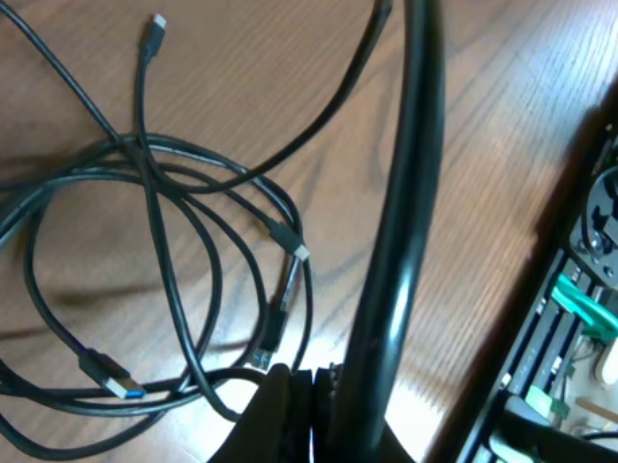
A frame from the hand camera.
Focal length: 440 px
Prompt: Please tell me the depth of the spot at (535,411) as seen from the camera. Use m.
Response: 0.333 m

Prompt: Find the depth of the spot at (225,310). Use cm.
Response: 28.0 cm

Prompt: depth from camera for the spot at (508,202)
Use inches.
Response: 14.9 in

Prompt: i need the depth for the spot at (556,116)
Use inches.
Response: 16.3 in

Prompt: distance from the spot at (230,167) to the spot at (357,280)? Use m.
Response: 0.120 m

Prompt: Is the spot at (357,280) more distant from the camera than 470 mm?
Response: no

